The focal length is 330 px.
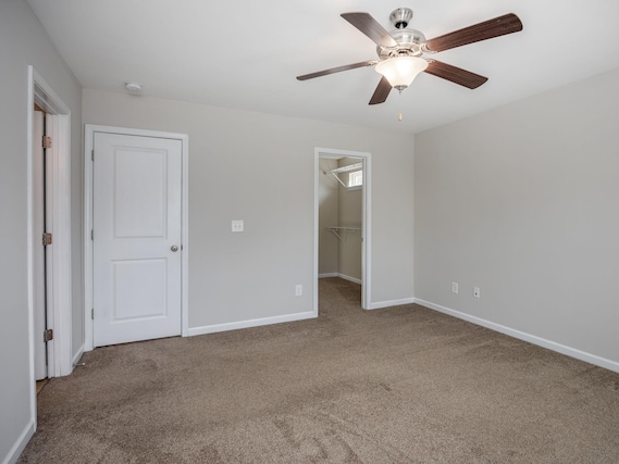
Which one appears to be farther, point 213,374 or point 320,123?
point 320,123

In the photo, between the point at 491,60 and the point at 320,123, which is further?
the point at 320,123

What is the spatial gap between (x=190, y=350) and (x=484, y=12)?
341 cm

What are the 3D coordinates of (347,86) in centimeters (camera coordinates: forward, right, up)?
(298, 35, 130)

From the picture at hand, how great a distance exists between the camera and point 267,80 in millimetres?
2912

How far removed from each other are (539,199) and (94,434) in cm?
388

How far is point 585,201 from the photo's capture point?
274 centimetres

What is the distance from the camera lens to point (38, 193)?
2.57 metres

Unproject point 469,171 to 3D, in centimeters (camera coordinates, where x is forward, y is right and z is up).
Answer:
(384, 188, 72)

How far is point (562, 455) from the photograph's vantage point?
65.7 inches

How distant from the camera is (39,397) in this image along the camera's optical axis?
7.69 feet

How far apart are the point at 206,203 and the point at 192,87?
1.12 meters

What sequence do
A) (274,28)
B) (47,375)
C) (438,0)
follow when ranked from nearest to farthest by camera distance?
(438,0) → (274,28) → (47,375)

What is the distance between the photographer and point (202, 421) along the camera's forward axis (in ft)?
6.73

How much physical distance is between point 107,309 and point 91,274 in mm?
360

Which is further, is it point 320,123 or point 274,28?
point 320,123

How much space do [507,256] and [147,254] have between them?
3673 mm

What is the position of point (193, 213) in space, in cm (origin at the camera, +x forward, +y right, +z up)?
(351, -119, 19)

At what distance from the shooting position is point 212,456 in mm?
1735

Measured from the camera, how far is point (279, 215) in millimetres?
3909

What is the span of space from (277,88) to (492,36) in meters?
1.92

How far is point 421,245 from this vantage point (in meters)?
4.59

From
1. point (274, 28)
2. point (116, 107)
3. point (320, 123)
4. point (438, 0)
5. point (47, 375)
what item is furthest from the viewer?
point (320, 123)
